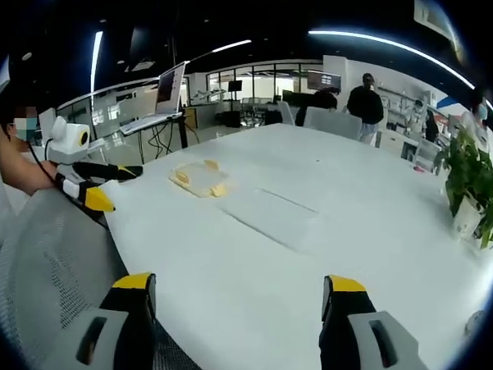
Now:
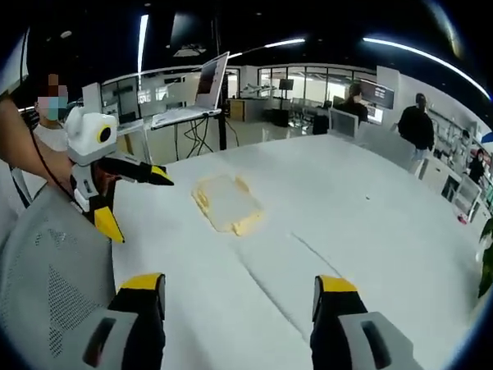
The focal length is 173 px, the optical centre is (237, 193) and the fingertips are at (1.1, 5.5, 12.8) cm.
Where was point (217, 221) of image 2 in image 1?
[197, 190]
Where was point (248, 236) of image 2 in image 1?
[226, 195]
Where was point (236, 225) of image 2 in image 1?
[214, 189]
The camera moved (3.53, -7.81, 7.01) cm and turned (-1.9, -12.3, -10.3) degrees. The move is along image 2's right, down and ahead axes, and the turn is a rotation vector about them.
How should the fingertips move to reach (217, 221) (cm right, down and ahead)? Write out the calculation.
Match in image 1: (197, 190)
Lens distortion: small
Corrected for the turn = (197, 190) rotated by (1.9, 12.3, 10.3) degrees = (236, 181)
Shift in y = 181 - 221 = -40 px
Pixels from centre = 181 - 193 = -12 px
Depth = (focal length · move down - pixels from centre · move ahead) / shift = (173 · (-7.81) - (-12) · 7.01) / (-40) = (-1351.13 - (-84.12)) / (-40) = -1267.01 / (-40) = 31.7 cm
Right of the camera = (x - centre x) · depth / focal length = (217 - 237) · 31.7 / 173 = -3.7 cm
Down from the camera = (y - centre y) · depth / focal length = (221 - 193) · 31.7 / 173 = 5.1 cm
Offset = (right, down, depth) - fingertips = (-3.7, 5.1, 31.7) - (1.1, 5.5, 12.8) = (-4.8, -0.4, 18.9) cm
Is that point where the fingertips would close? no
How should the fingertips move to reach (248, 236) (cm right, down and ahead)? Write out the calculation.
Match in image 1: (226, 195)
Lens distortion: small
Corrected for the turn = (226, 195) rotated by (1.9, 12.3, 10.3) degrees = (263, 191)
Shift in y = 191 - 236 = -45 px
Pixels from centre = 191 - 193 = -2 px
Depth = (focal length · move down - pixels from centre · move ahead) / shift = (173 · (-7.81) - (-2) · 7.01) / (-45) = (-1351.13 - (-14.02)) / (-45) = -1337.11 / (-45) = 29.7 cm
Right of the camera ≈ 2.0 cm
Down from the camera ≈ 7.6 cm
Offset = (right, down, depth) - fingertips = (2.0, 7.6, 29.7) - (1.1, 5.5, 12.8) = (0.9, 2.1, 16.9) cm
Is that point where the fingertips would close? no
